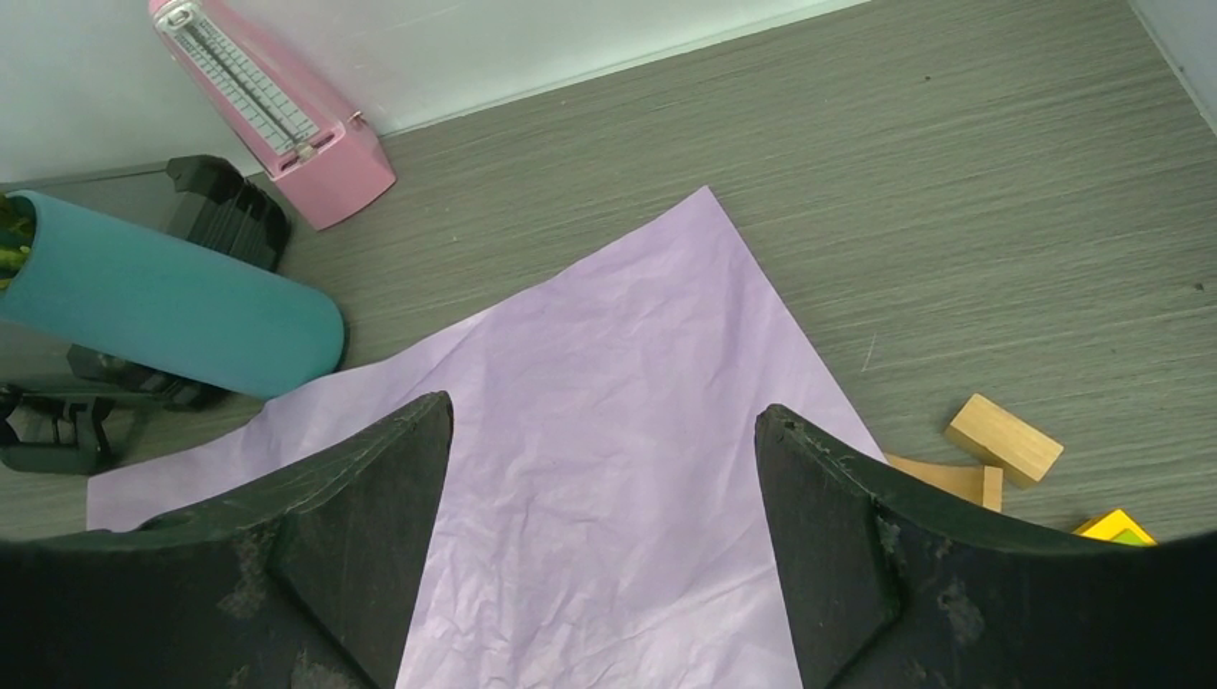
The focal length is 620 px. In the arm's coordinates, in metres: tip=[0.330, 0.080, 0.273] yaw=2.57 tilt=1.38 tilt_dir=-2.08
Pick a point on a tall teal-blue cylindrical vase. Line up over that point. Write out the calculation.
Tall teal-blue cylindrical vase: at (124, 290)
Spot straight below the gripper: (734, 565)
Gap right in the picture ≈ -0.333 m
Gap up in the picture ≈ 0.147 m
Picture right, in the arm's axes = (cos(yaw), sin(yaw)) = (cos(2.57), sin(2.57)) = (-0.841, 0.541)
Picture up, in the arm's axes = (-sin(yaw), cos(yaw)) = (-0.541, -0.841)
Move = gap right × picture right + gap up × picture up = -0.333 × (-0.841, 0.541) + 0.147 × (-0.541, -0.841) = (0.201, -0.304) m
Goal = tip + move = (0.330, 0.080) + (0.201, -0.304) = (0.531, -0.224) m
Distance to move = √(0.201² + (-0.304)²) = 0.364 m
Lined up before moving (within 0.02 m)? 0.364 ≥ 0.02, so no
